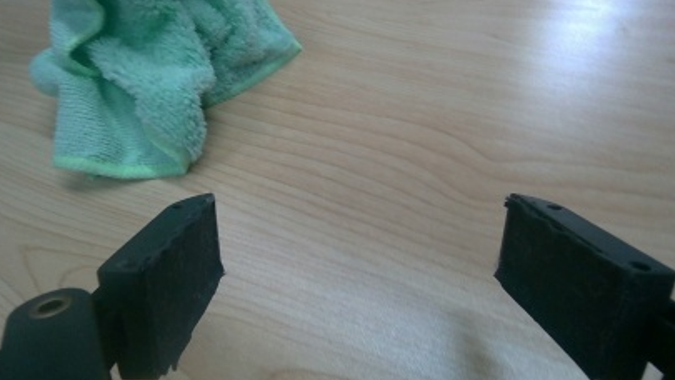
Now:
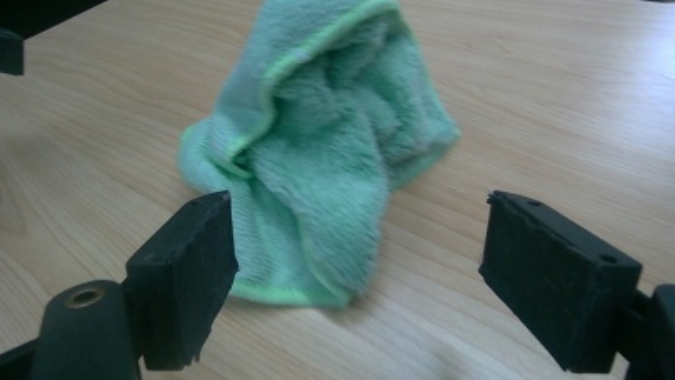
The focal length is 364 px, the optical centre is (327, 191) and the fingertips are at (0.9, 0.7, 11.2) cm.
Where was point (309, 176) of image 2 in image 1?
[143, 68]
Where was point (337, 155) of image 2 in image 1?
[167, 52]
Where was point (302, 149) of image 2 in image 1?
[137, 49]
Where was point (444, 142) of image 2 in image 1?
[281, 49]
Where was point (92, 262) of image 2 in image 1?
out of view
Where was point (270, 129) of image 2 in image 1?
[103, 27]
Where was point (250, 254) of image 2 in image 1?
[98, 135]
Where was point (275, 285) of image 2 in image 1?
[126, 163]
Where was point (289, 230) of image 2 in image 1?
[134, 116]
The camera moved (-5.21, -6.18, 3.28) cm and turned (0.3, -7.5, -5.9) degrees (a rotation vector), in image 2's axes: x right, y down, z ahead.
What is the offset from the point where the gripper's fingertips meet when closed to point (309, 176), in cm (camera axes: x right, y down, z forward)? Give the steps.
Same point in image 1: (143, 68)
Lens distortion: small
Without the rotation = (143, 68) rotated by (-0.3, 7.5, 5.9) degrees = (212, 62)
Parallax in y = 62 - 176 = -114 px
Pixels from centre = 62 - 191 = -129 px
Depth = (focal length * move down - pixels from centre * move ahead) / parallax = (364 * (-6.18) - (-129) * 3.28) / (-114) = (-2249.52 - (-423.12)) / (-114) = -1826.4 / (-114) = 16.0 cm
Right of the camera = (x - centre x) * depth / focal length = (309 - 327) * 16.0 / 364 = -0.8 cm
Down from the camera = (y - centre y) * depth / focal length = (176 - 191) * 16.0 / 364 = -0.7 cm
Offset = (right, down, depth) - fingertips = (-0.8, -0.7, 16.0) - (0.9, 0.7, 11.2) = (-1.7, -1.4, 4.8) cm
Between the fingers? no
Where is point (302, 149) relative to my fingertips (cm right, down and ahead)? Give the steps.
Same point in image 1: (137, 49)
Lens distortion: small
Without the rotation = (137, 49) rotated by (-0.3, 7.5, 5.9) degrees = (209, 43)
Parallax in y = 43 - 149 = -106 px
Pixels from centre = 43 - 191 = -148 px
Depth = (focal length * move down - pixels from centre * move ahead) / parallax = (364 * (-6.18) - (-148) * 3.28) / (-106) = (-2249.52 - (-485.44)) / (-106) = -1764.08 / (-106) = 16.6 cm
Right of the camera = (x - centre x) * depth / focal length = (302 - 327) * 16.6 / 364 = -1.1 cm
Down from the camera = (y - centre y) * depth / focal length = (149 - 191) * 16.6 / 364 = -1.9 cm
Offset = (right, down, depth) - fingertips = (-1.1, -1.9, 16.6) - (0.9, 0.7, 11.2) = (-2.0, -2.6, 5.4) cm
Between the fingers? no
